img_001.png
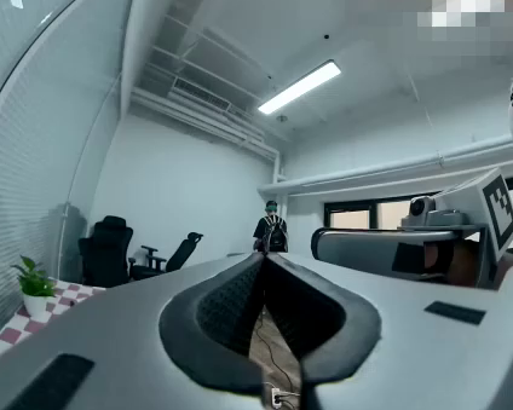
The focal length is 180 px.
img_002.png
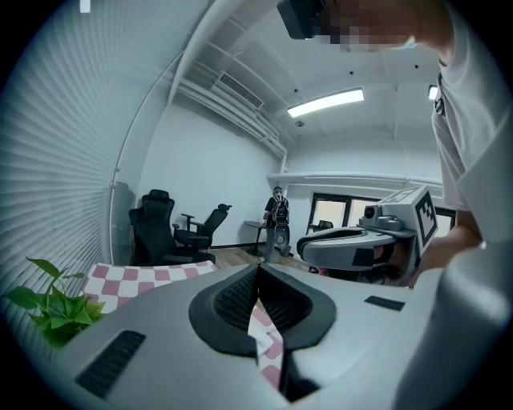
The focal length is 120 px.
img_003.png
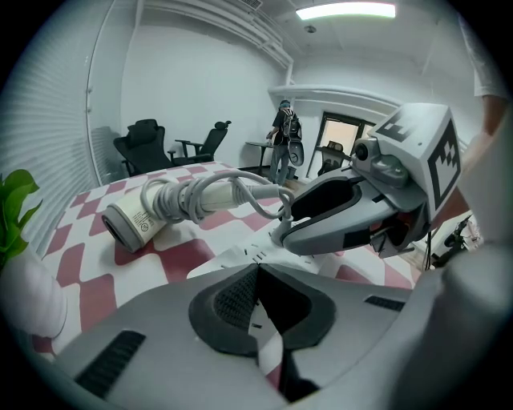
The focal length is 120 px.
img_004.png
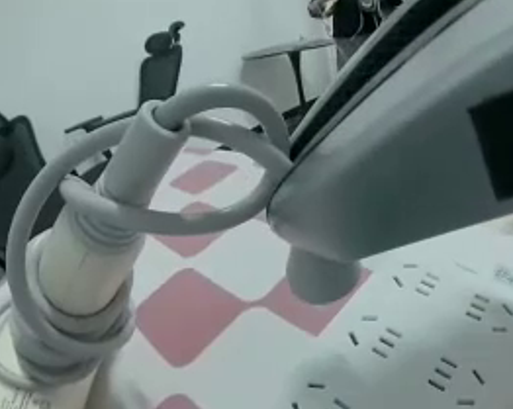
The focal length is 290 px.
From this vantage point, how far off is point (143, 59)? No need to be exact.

about 2.1 m

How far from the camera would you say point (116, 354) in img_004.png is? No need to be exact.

about 0.2 m

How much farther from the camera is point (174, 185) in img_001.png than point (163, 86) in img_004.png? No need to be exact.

1.0 m

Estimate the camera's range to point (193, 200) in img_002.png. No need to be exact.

about 2.2 m

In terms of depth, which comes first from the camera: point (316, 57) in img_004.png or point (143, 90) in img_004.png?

point (143, 90) in img_004.png

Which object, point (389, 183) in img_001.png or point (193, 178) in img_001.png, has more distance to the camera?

point (193, 178) in img_001.png

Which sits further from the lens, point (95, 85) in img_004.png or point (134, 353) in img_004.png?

point (95, 85) in img_004.png

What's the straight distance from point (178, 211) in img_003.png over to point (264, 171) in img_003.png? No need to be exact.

about 3.3 m

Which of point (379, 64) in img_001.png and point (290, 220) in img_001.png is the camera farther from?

point (290, 220) in img_001.png

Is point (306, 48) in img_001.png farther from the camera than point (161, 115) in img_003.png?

yes

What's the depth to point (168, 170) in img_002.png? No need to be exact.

about 1.8 m

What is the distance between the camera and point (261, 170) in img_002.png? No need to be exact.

about 3.3 m

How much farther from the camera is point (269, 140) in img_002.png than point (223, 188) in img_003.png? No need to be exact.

2.7 m

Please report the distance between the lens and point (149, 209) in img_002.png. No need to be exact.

about 0.9 m

